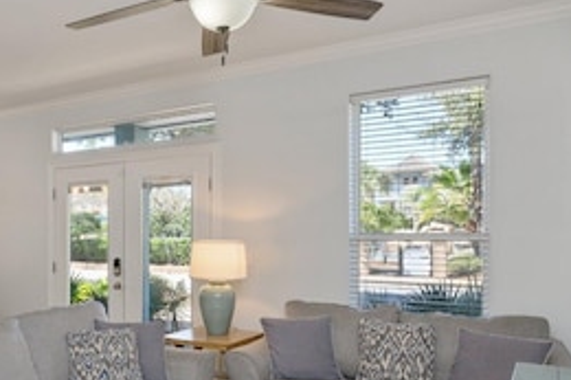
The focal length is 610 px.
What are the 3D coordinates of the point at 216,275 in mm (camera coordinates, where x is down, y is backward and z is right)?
(609, -4290, -507)

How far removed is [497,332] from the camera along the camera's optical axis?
3.74 meters

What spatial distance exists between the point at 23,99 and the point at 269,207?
2724 millimetres

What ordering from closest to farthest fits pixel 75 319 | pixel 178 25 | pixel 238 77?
pixel 75 319
pixel 178 25
pixel 238 77

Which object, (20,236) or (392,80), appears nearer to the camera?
(392,80)

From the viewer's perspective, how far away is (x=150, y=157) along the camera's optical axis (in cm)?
526

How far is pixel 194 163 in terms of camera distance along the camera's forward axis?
5.08 metres

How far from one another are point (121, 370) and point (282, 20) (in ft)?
7.79

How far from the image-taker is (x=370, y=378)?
3.66m

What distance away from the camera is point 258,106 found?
16.1 feet

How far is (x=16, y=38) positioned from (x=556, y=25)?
335 cm

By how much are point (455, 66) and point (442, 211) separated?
36.8 inches

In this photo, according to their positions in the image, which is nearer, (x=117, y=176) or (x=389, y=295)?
(x=389, y=295)

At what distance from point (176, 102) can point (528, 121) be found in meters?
2.56

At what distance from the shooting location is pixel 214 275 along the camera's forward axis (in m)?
4.29

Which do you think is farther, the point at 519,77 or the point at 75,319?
the point at 519,77

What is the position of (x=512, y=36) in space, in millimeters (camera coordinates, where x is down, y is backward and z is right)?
(-914, -4306, 1311)

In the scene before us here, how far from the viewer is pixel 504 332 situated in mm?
3737

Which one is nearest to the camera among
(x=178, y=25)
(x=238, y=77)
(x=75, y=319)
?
(x=75, y=319)

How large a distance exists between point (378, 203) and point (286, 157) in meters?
0.75

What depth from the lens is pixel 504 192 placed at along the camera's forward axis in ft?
13.9

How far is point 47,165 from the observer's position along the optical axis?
5734 millimetres

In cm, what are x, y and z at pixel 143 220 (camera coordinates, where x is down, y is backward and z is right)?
(27, -526, -126)
